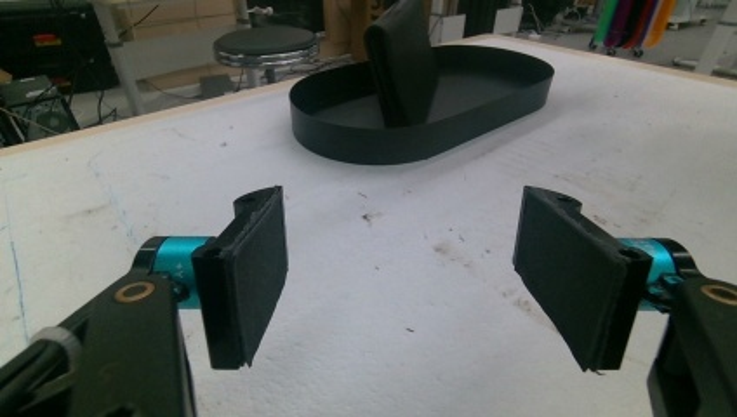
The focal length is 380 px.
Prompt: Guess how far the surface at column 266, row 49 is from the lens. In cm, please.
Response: 103.9

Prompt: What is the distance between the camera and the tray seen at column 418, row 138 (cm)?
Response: 27.9

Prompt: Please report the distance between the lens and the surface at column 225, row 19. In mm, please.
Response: 1793

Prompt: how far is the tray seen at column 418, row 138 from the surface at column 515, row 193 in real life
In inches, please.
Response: 3.1

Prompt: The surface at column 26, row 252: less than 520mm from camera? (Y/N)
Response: Y.

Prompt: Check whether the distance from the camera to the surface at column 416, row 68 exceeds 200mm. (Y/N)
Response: Y.

